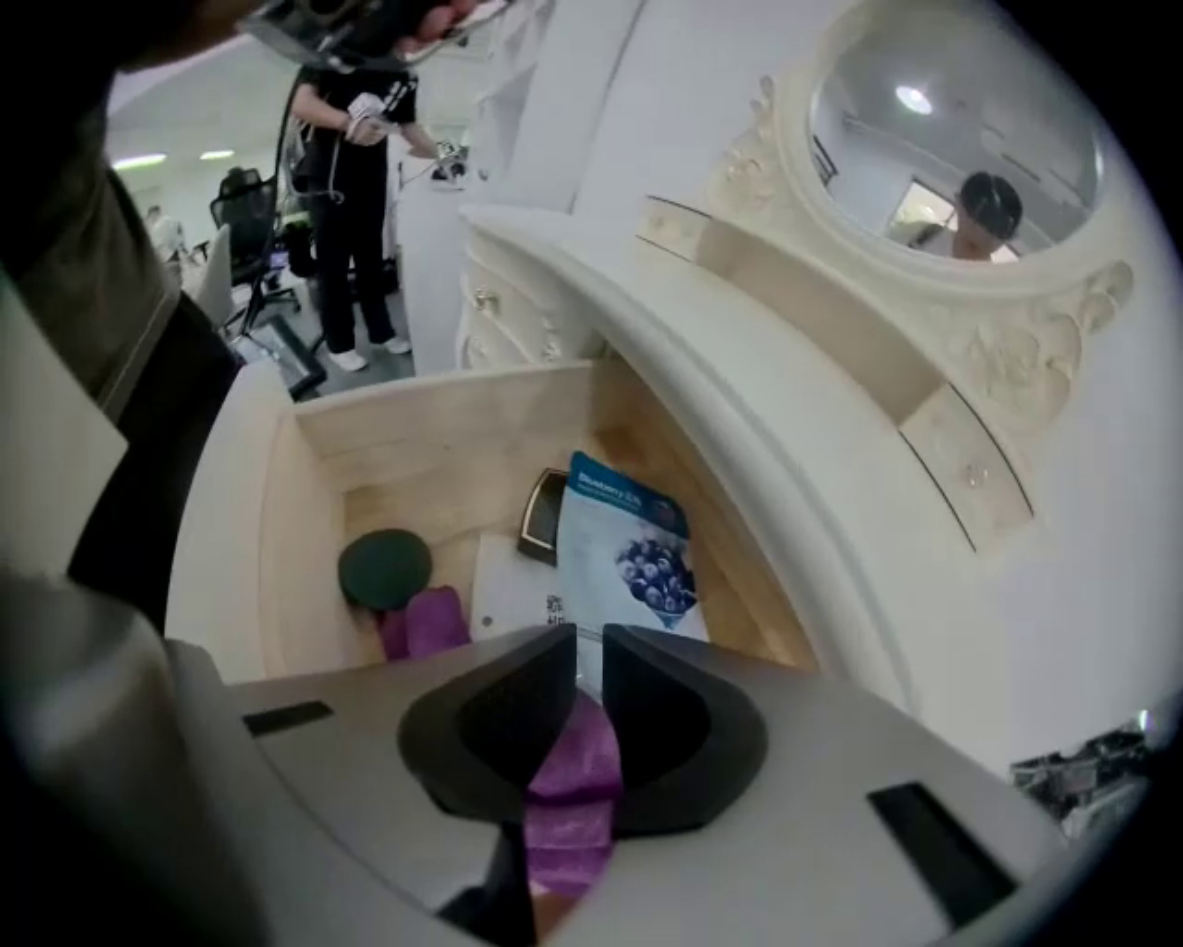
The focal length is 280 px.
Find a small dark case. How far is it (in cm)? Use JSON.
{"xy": [540, 516], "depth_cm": 17.8}
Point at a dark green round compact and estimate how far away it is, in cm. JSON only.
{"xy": [385, 568], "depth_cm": 14.4}
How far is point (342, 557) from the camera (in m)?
0.14
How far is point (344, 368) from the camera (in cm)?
106.1
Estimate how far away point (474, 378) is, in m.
0.15
